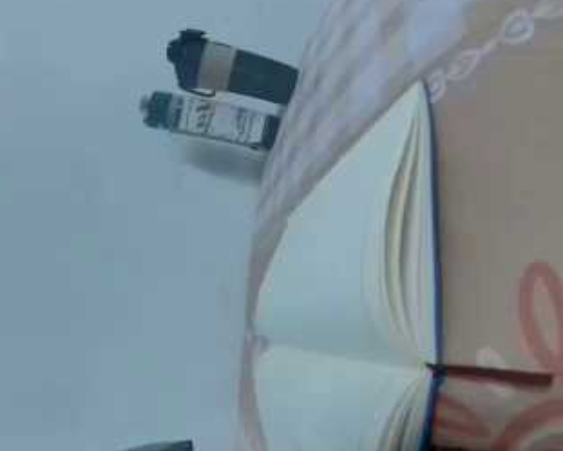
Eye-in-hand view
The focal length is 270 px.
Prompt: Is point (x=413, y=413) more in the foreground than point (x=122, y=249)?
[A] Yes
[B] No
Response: A

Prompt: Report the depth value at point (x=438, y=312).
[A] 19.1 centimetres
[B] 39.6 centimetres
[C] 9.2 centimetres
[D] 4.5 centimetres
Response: C

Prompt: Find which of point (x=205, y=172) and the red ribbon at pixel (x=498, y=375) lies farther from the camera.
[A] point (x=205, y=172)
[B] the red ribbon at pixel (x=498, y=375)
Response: A

